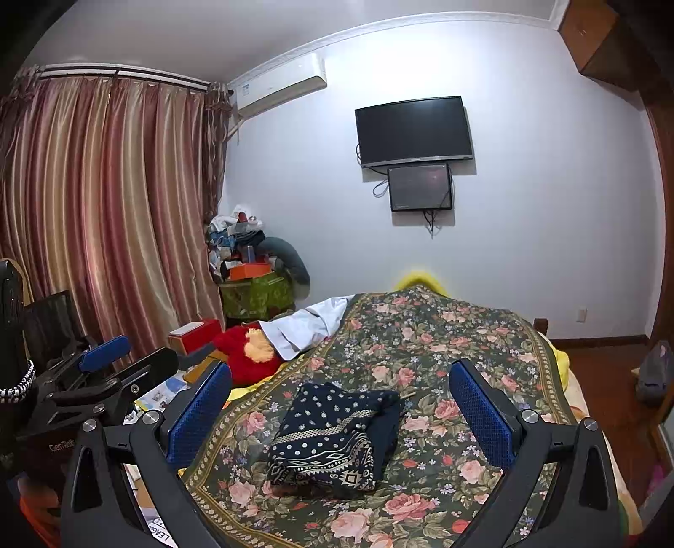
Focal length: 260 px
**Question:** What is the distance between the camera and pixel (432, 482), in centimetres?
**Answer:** 28.3 centimetres.

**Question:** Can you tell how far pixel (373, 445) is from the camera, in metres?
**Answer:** 0.339 metres.

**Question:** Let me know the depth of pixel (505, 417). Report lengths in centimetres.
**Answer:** 7.2 centimetres.

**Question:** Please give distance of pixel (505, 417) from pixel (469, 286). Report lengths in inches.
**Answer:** 68.1 inches.

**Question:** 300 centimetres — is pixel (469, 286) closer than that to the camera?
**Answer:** Yes.

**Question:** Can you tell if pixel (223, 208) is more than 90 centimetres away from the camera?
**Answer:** Yes.

